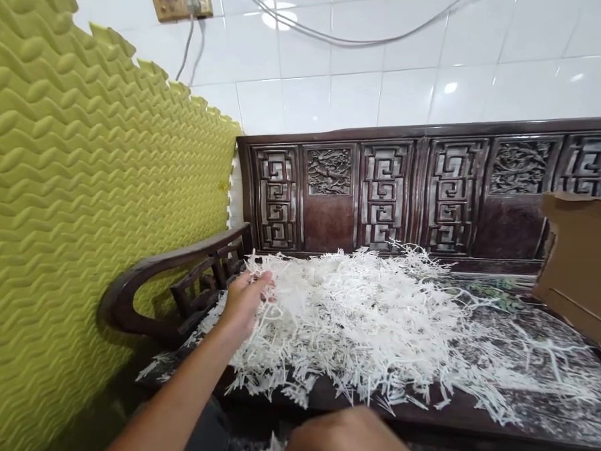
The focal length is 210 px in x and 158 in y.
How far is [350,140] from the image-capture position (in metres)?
0.676

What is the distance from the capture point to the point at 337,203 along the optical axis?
727 millimetres

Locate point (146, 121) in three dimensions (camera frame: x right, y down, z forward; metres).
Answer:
(-0.228, -0.205, 0.318)

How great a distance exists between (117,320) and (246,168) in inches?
25.25

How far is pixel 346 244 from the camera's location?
762 mm

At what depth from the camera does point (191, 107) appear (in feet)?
1.396

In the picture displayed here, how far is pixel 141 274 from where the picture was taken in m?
0.389

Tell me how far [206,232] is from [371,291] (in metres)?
0.577

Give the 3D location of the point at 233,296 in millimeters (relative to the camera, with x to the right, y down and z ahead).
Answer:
(-100, 140, 322)

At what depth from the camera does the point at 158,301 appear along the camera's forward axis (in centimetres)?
56.6

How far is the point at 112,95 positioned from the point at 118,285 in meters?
0.361

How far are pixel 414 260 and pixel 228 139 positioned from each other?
2.639 feet

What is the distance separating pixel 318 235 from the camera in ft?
2.565

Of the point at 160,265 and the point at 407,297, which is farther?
the point at 407,297

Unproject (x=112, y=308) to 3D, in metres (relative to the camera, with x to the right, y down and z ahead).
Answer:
(-0.298, 0.176, 0.351)

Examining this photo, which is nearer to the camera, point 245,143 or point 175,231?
point 175,231

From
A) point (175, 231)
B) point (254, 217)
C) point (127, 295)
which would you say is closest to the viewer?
point (127, 295)

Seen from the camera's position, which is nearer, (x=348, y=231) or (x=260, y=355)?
(x=260, y=355)

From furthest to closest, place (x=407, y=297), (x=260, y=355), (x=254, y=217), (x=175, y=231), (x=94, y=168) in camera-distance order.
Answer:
(x=254, y=217) > (x=175, y=231) > (x=407, y=297) > (x=260, y=355) > (x=94, y=168)

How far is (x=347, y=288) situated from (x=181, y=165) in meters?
0.557

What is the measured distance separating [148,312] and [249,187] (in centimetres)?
56.5

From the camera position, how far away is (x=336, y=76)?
0.612m

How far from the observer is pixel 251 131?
2.448 ft
